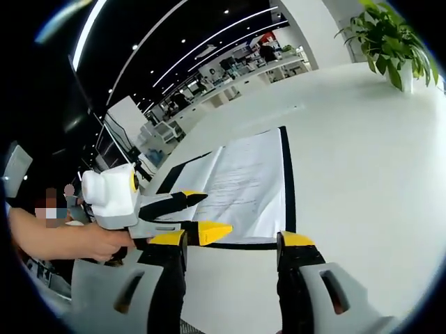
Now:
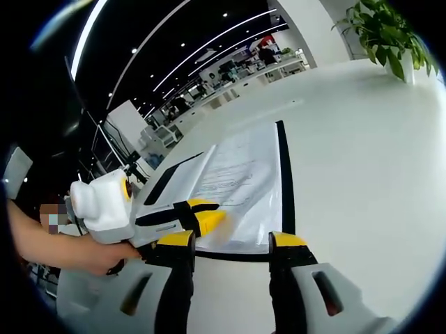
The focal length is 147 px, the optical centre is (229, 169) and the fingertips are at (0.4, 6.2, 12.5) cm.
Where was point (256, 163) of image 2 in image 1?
[262, 166]
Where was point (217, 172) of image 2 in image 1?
[226, 172]
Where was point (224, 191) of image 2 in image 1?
[234, 190]
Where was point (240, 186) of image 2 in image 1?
[248, 186]
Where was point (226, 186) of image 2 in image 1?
[235, 185]
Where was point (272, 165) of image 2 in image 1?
[277, 167]
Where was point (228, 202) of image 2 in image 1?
[238, 201]
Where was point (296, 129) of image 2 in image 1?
[298, 133]
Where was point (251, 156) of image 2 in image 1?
[258, 159]
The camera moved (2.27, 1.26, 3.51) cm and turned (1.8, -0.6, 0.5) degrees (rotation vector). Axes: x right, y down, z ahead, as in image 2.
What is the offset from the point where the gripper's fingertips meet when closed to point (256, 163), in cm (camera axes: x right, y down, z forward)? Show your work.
Same point in image 1: (262, 166)
Lens distortion: small
Corrected for the turn = (262, 166) rotated by (-1.8, 0.6, -0.5) degrees = (264, 170)
Disparity in x = 264 - 256 = 8 px, too small to triangulate
Depth ≈ 25.6 cm
Right of the camera = (x - centre x) · depth / focal length = (256 - 229) · 25.6 / 147 = 4.7 cm
Down from the camera = (y - centre y) · depth / focal length = (163 - 169) · 25.6 / 147 = -1.0 cm
From the fingertips = (right, down, depth) - fingertips = (4.7, -1.0, 25.6) - (0.4, 6.2, 12.5) = (4.3, -7.2, 13.1) cm
If I closed now, would that point be between the fingertips? no
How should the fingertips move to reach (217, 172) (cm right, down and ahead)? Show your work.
Same point in image 1: (226, 172)
Lens distortion: too large to triangulate
Depth ≈ 30.3 cm
Right of the camera ≈ -2.3 cm
Down from the camera ≈ 0.5 cm
From the fingertips = (right, down, depth) - fingertips = (-2.3, 0.5, 30.3) - (0.4, 6.2, 12.5) = (-2.7, -5.7, 17.8) cm
If I closed now, would that point be between the fingertips? no
